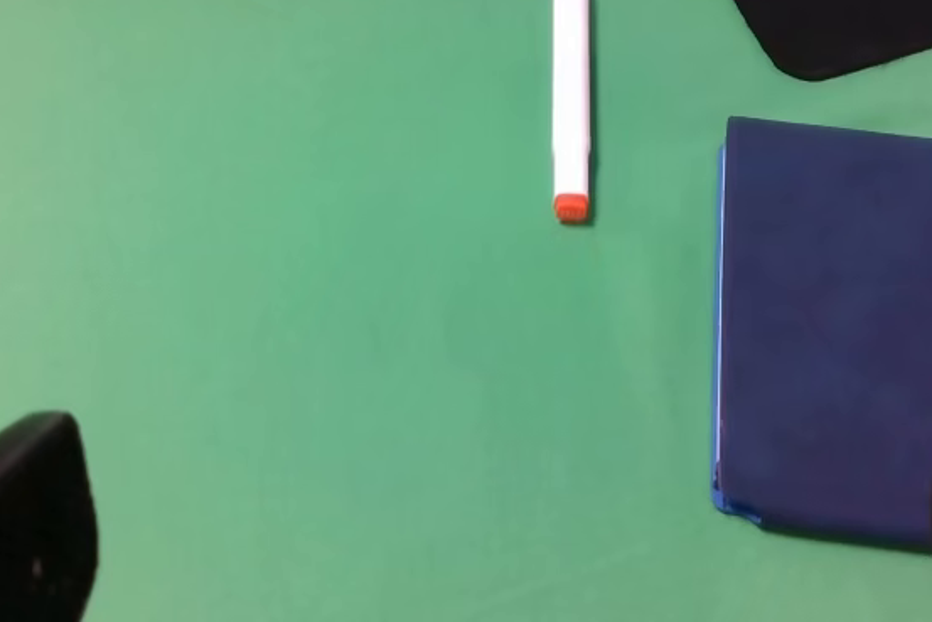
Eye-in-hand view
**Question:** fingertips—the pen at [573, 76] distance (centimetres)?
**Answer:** 32.2 cm

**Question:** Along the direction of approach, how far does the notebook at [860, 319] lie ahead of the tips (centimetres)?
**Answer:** 22.5 cm

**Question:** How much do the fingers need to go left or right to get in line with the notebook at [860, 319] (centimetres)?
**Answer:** 13.8 cm right

